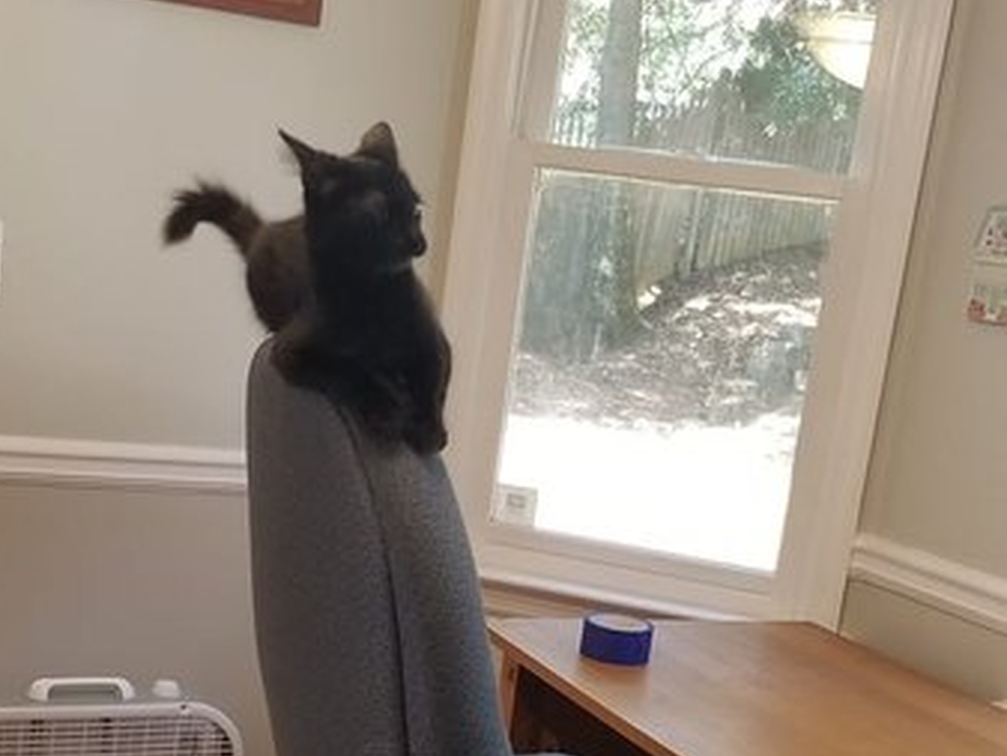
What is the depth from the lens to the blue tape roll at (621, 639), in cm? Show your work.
Opposite edges: (579, 638), (652, 647)
True span across the line of sight ≈ 9.1 cm
Span in pixels = √((652 − 579)² + (647 − 638)²) = 74 px
Focal length ≈ 1700 px
Depth = focal length × true span ÷ span in pixels = 1700 × 9.1 ÷ 74 = 209.1 cm
